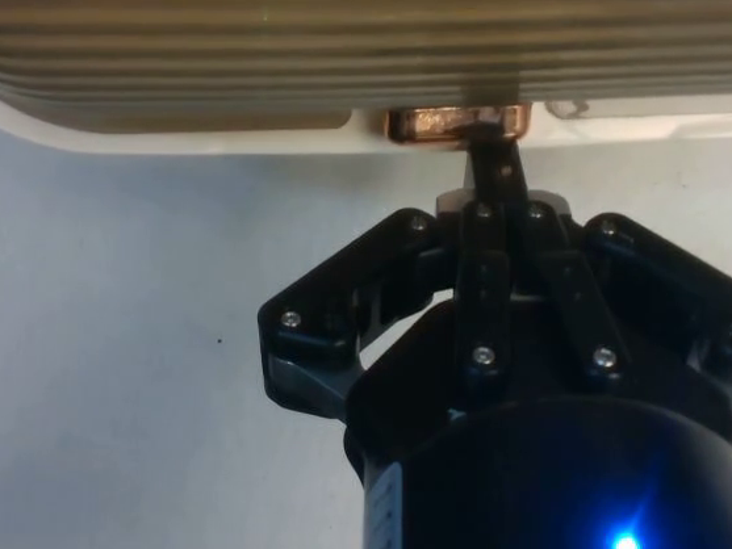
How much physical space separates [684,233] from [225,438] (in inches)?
10.51

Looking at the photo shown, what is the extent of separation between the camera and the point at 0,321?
0.418 meters

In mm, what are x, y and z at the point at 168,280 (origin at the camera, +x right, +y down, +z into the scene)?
(-101, 3, 413)

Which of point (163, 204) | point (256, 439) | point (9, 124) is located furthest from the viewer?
point (256, 439)

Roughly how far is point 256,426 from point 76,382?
98 millimetres

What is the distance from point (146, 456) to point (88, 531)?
0.060m

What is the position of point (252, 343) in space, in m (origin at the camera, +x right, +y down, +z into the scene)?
(-0.060, 0.037, 0.425)

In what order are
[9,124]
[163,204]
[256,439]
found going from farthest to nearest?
[256,439]
[163,204]
[9,124]

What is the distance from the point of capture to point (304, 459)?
44.6 cm

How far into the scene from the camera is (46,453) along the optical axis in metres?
0.442

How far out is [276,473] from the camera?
0.449m

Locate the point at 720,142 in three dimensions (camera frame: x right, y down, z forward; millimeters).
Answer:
(176, -65, 399)

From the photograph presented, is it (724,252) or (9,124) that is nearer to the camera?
(9,124)

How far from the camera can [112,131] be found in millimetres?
248

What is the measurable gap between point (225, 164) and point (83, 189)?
71 mm

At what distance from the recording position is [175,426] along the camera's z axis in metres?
0.439

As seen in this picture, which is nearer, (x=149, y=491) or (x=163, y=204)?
(x=163, y=204)

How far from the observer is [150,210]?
402 mm

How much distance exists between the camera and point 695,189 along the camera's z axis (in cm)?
40.5

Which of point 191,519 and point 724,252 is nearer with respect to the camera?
point 724,252

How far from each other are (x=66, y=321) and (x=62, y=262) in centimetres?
3.2

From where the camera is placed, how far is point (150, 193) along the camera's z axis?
40.0 centimetres

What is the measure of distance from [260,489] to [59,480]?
4.36 inches
